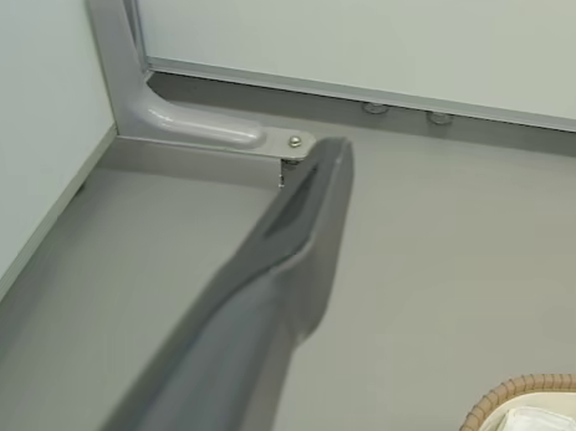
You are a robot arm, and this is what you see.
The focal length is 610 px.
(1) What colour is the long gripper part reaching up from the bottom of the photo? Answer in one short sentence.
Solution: It is dark grey.
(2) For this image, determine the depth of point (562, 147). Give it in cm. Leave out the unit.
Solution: 79.9
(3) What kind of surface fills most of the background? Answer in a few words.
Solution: A plain, smooth grey surface
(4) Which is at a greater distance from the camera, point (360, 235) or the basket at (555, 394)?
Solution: point (360, 235)
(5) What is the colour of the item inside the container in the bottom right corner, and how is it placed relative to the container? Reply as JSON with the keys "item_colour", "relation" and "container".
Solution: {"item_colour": "white", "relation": "in", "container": "basket with a tan woven rim"}
